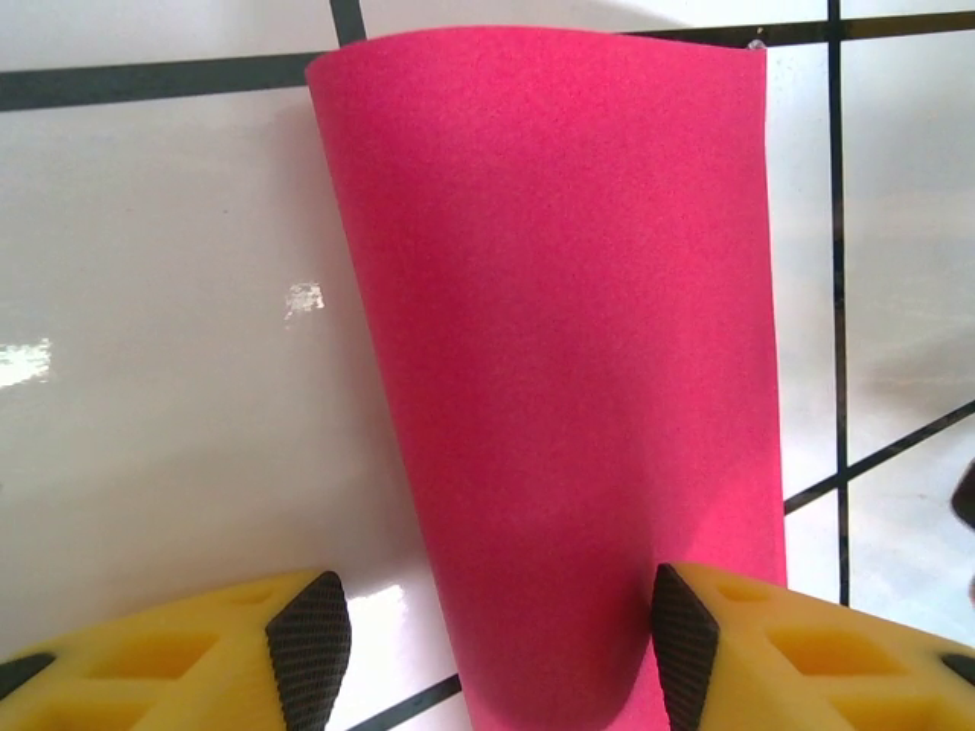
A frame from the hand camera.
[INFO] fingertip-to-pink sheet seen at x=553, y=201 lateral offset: Right by 0.9 cm
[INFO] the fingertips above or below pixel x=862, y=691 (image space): Above
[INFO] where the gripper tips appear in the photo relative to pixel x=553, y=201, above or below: Below
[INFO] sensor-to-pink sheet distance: 9.4 cm
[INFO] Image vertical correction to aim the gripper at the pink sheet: Up
